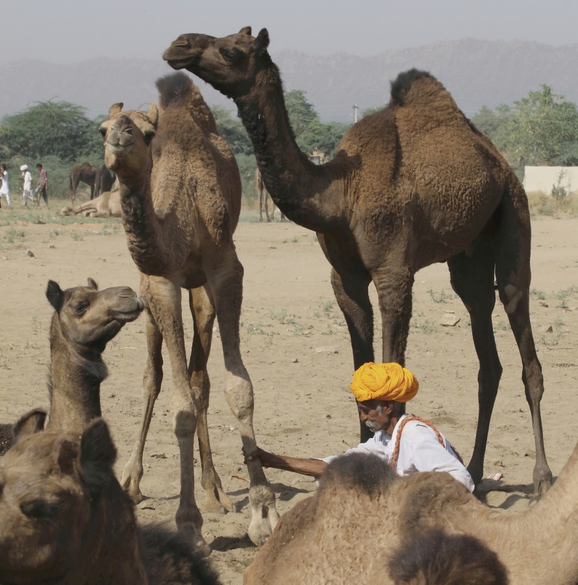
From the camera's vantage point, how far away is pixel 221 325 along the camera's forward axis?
575cm

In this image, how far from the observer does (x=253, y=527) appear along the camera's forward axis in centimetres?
539

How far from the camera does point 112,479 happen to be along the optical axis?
2.72 m

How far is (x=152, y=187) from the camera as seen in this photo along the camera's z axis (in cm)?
573

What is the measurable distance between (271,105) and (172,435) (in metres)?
3.02

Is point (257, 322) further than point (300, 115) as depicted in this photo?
No

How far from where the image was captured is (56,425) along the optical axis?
4562 mm

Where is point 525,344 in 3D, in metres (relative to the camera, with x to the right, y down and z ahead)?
(1.65, 0.36, 6.60)

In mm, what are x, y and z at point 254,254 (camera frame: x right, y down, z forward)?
(-637, -710, 17703)

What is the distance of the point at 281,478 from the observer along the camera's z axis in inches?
257

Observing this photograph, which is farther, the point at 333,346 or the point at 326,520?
the point at 333,346

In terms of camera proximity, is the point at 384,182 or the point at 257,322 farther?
the point at 257,322

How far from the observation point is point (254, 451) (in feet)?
14.4

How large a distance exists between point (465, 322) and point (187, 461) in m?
7.12

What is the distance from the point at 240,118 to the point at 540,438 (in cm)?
294

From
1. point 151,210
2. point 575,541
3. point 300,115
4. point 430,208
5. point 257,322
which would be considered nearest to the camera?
point 575,541

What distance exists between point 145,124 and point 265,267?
1133 centimetres

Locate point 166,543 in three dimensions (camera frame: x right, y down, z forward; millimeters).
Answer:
(-458, 938, 3541)

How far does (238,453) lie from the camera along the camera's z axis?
22.8 feet

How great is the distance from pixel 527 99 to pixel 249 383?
51.4m

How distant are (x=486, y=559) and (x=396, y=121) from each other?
13.3ft

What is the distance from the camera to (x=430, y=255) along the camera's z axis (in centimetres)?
605

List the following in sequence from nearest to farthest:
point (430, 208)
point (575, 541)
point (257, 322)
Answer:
point (575, 541) < point (430, 208) < point (257, 322)
